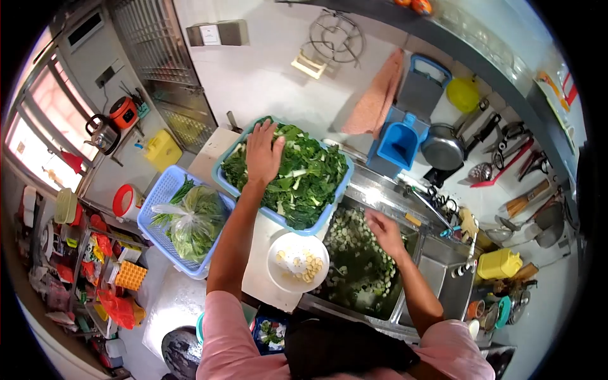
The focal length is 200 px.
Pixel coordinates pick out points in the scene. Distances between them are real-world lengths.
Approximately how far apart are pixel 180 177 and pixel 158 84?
1262 mm

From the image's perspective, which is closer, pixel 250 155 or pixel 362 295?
pixel 250 155

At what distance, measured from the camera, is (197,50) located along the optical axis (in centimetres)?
55.7

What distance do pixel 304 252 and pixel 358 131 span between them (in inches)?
19.04

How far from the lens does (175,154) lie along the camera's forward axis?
1.73 m

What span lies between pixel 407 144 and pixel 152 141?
2.10 m

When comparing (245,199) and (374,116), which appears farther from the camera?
(374,116)

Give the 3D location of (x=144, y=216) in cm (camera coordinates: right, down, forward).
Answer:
(-69.4, 11.4, 68.7)

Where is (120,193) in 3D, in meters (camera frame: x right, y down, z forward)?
(-1.722, 0.014, 1.329)

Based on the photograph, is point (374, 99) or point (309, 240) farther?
point (309, 240)

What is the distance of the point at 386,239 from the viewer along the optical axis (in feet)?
1.45

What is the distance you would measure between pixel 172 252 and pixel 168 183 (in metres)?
0.33

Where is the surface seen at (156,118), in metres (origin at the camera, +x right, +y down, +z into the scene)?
(-1.394, -0.733, 1.482)

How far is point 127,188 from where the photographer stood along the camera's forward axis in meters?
1.33

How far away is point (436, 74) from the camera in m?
0.32

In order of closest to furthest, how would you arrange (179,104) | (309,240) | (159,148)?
(309,240)
(179,104)
(159,148)

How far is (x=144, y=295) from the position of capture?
1.36m

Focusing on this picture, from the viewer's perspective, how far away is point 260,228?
790mm

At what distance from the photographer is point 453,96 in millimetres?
324

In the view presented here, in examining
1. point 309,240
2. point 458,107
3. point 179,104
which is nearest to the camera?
point 458,107

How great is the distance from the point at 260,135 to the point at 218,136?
0.56 meters

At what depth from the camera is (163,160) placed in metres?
1.60

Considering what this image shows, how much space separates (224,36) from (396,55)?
513 mm
